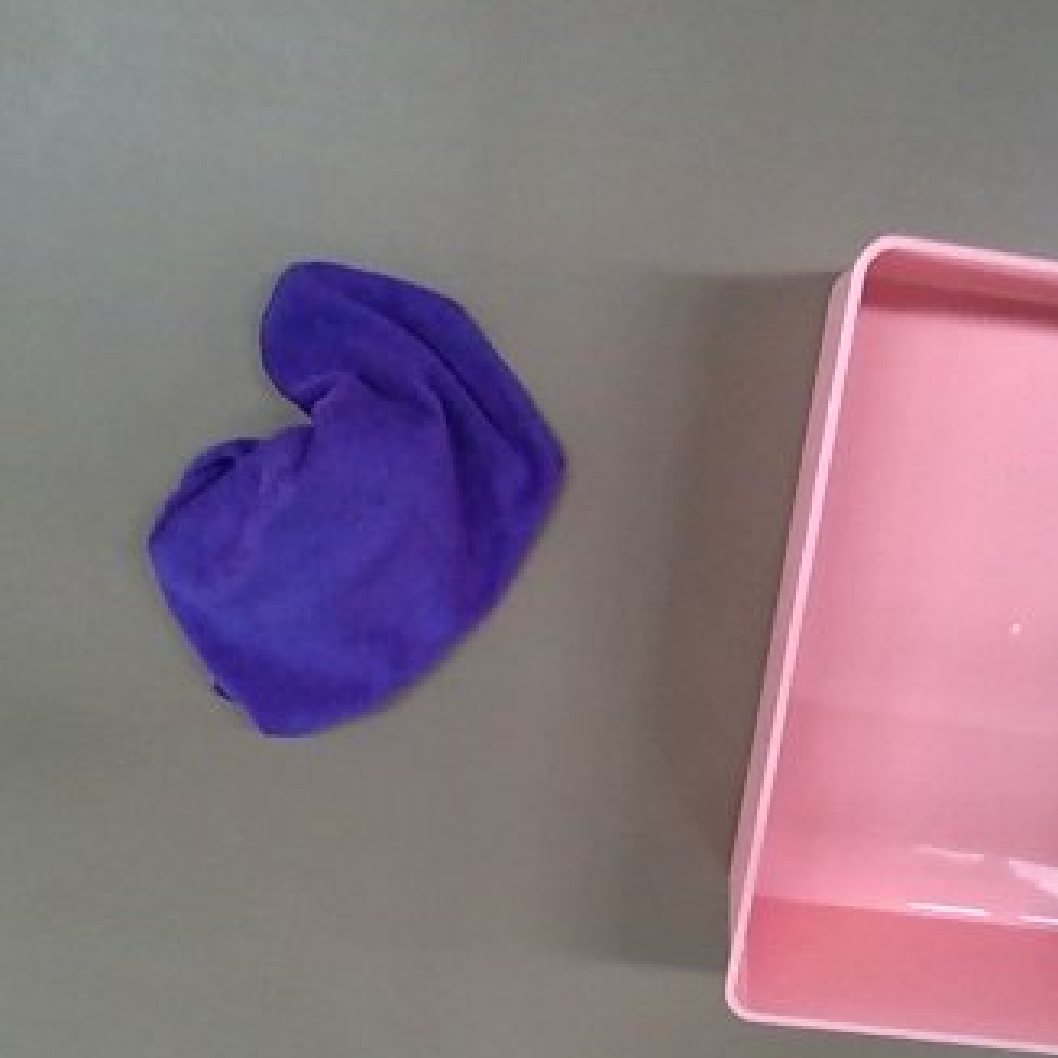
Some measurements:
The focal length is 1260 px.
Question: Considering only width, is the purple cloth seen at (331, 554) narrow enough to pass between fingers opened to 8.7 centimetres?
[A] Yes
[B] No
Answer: B

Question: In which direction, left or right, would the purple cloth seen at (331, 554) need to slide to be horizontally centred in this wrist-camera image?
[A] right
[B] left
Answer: A

